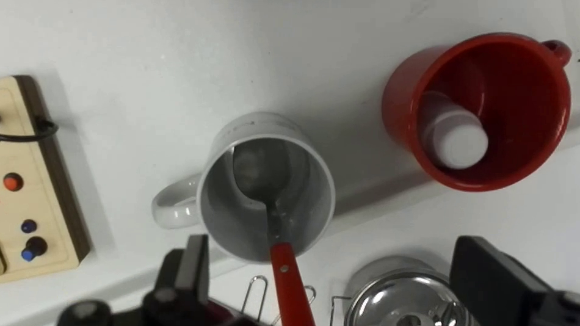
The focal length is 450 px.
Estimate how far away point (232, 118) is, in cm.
34.4
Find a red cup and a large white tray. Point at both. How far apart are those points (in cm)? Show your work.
Red cup: pixel (499, 113), depth ~ 31.0 cm
Large white tray: pixel (127, 58), depth ~ 33.4 cm
Offset in the image plane ~ 26.7 cm
Depth offset = 33.4 - 31.0 = 2.4 cm
Total distance = sqrt(offset in the image plane**2 + depth offset**2) = sqrt(26.7**2 + 2.4**2) = 26.8 cm
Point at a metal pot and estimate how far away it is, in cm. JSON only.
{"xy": [408, 320], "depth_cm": 34.1}
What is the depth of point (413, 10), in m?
0.319
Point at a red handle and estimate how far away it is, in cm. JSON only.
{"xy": [291, 296], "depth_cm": 22.8}
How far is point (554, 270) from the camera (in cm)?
37.1
